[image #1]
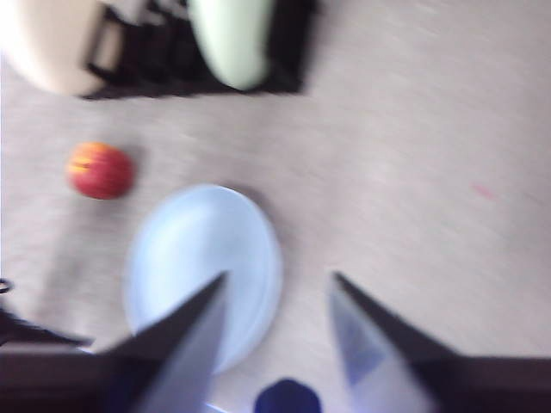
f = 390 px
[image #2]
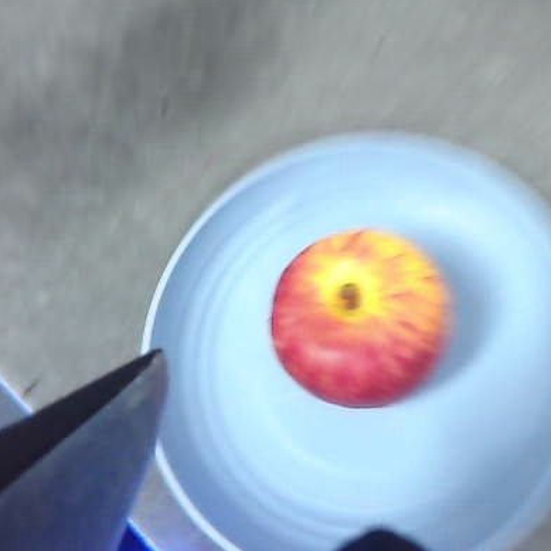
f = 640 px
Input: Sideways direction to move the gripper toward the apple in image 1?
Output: left
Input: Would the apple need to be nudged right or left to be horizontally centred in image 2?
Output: left
